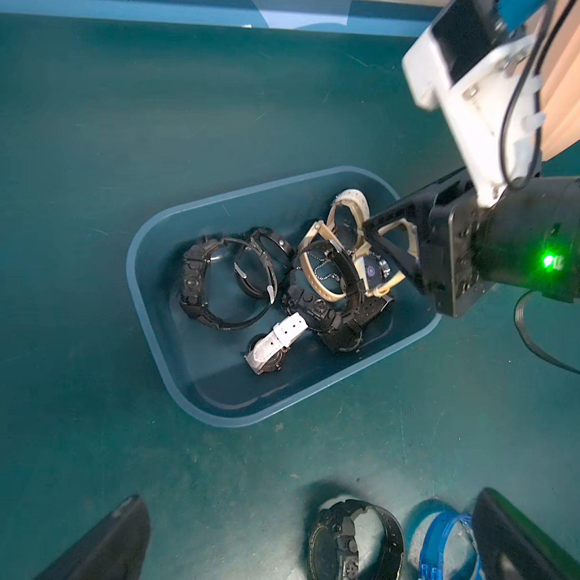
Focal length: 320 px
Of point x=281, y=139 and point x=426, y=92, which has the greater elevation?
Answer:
It's point x=426, y=92.
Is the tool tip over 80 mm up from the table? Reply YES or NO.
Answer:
YES
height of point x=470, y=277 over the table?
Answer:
Its height is 148 mm.
